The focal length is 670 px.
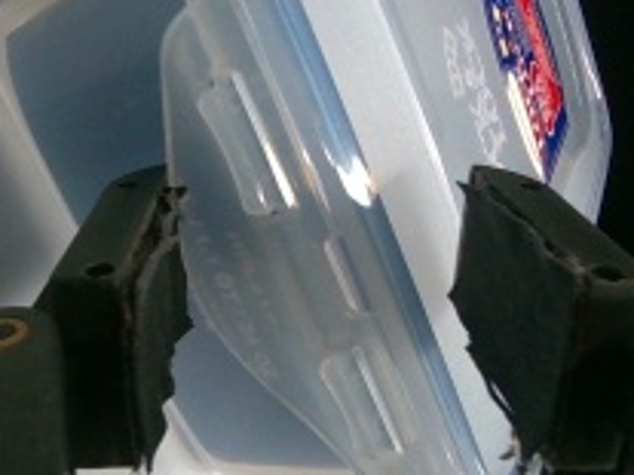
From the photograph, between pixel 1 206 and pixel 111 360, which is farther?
pixel 1 206

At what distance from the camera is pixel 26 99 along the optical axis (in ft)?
0.39

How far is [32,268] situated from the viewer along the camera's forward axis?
0.12m

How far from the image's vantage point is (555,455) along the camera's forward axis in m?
0.08

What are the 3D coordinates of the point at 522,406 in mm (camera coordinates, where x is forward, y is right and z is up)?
(85, 25, -21)

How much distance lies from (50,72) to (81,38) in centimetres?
1.2

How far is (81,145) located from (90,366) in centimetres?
5.8

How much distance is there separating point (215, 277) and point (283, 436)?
4.7cm

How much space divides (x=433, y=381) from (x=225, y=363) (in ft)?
0.14

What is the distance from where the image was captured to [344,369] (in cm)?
9.9

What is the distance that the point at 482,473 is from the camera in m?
0.11

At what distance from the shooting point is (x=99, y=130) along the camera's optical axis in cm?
10.9

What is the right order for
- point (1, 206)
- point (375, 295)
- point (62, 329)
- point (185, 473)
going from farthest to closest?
point (185, 473), point (1, 206), point (375, 295), point (62, 329)

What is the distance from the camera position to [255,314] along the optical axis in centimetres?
9.5

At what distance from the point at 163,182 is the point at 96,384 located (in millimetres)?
29

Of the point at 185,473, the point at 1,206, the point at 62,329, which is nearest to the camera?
the point at 62,329

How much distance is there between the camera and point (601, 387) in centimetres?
7.7

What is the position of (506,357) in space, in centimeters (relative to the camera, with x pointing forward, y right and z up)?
(8.8, 2.4, -1.5)

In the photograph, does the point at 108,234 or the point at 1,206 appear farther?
the point at 1,206

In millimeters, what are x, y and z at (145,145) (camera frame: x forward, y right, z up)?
(102, -27, 14)

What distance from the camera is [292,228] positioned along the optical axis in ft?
0.30

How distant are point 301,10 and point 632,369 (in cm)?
5.6
